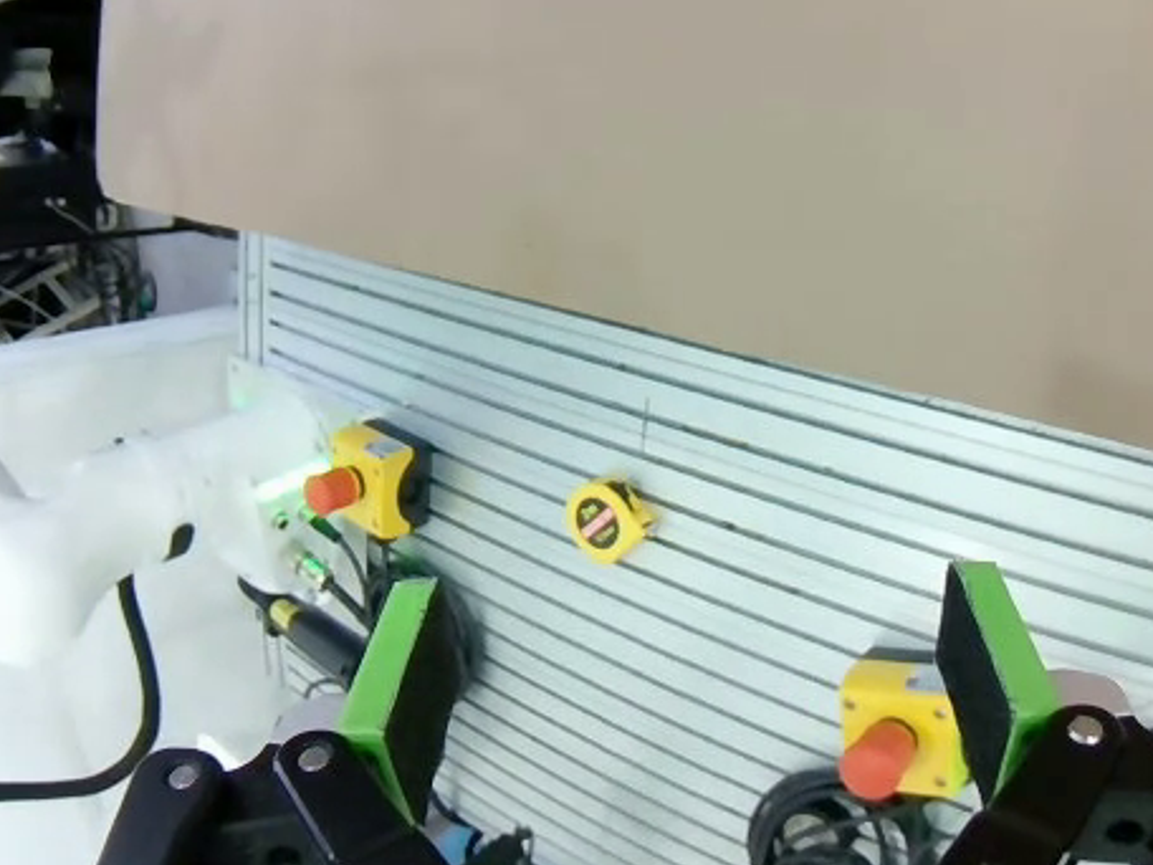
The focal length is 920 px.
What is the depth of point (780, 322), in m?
0.423
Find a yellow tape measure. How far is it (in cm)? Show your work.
Location: (608, 512)
Edge pixels: (578, 488), (635, 546)
Apparent span = √((635 − 578)² + (546 − 488)²) = 81 px
Physical span ≈ 5.9 cm
Distance = focal length × physical span / apparent span = 920 × 5.9 / 81 = 67.0 cm
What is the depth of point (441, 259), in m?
0.534
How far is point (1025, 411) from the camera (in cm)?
36.7
